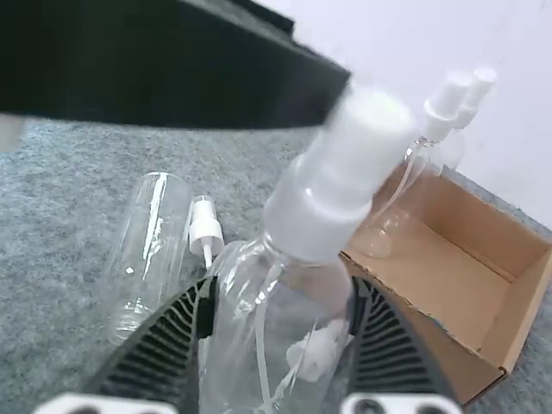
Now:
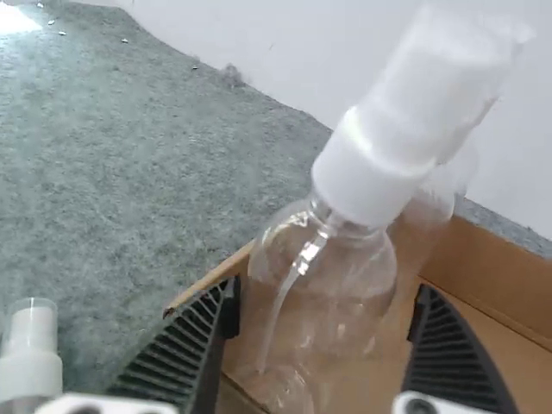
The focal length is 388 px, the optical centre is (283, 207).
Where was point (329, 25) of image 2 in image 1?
[387, 28]
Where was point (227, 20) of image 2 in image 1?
[306, 16]
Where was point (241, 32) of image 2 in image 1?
[316, 27]
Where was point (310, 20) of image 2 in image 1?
[373, 23]
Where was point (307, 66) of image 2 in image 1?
[366, 59]
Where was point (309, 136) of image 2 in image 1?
hidden
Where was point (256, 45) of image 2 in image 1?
[327, 38]
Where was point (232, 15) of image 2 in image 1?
[311, 12]
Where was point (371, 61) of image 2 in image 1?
[417, 59]
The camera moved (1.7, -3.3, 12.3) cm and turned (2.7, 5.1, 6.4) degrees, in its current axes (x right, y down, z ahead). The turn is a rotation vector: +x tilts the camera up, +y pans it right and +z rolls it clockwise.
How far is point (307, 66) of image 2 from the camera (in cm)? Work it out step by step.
Match in image 1: (366, 59)
Lens distortion: small
Corrected for the turn = (366, 59) rotated by (-2.7, -5.1, -6.4) degrees = (314, 75)
Parallax in y = 75 - 66 = 9 px, too small to triangulate
Depth by eye ≈ 39.0 cm
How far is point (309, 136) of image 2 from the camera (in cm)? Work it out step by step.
Match in image 1: hidden, so can't triangulate
Depth by eye ≈ 37.8 cm
